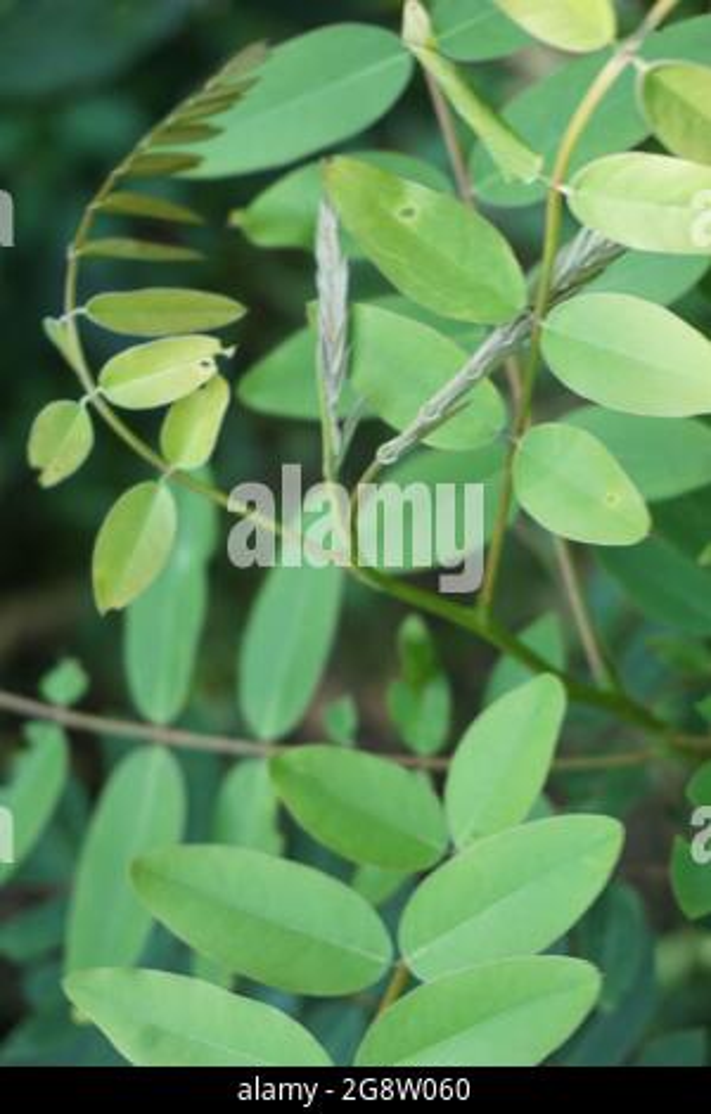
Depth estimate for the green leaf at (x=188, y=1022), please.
Looks like 0.470 m.
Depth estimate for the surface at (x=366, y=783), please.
Looks like 0.520 m.
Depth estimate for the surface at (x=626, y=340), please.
Looks like 0.459 m.
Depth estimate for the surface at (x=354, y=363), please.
Looks like 0.488 m.
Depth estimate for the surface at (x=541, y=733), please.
Looks like 0.494 m.
